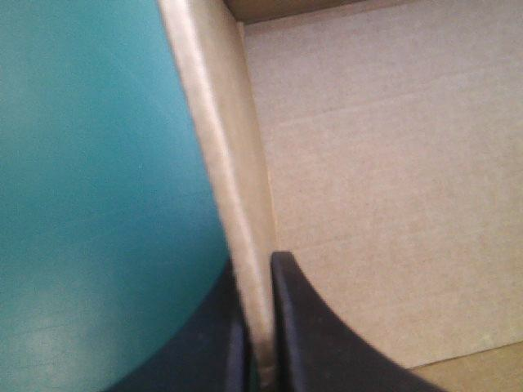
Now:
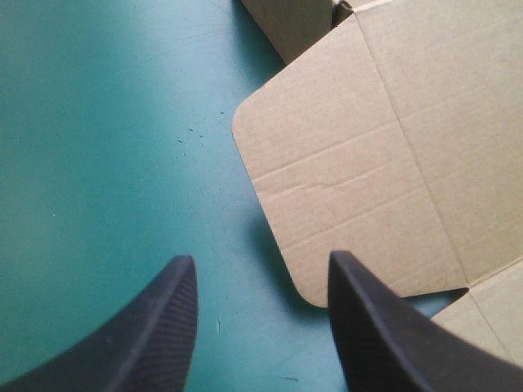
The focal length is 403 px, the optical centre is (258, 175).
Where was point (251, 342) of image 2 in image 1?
out of view
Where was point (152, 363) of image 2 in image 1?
on the gripper
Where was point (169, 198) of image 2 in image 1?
out of view
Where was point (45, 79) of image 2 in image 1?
out of view
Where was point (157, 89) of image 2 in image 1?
[71, 308]
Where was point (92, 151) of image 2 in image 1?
out of view
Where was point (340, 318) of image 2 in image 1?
on the gripper
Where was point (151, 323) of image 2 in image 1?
on the gripper
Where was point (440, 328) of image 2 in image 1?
on the gripper
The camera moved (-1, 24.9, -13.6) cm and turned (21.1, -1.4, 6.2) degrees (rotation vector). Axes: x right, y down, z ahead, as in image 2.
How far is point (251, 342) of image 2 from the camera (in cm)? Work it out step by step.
Same point in image 1: out of view, so can't triangulate
Estimated depth ≈ 23.9 cm
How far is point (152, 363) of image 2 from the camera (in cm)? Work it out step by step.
Same point in image 1: it moves with the camera, so can't triangulate
Estimated depth ≈ 7.7 cm
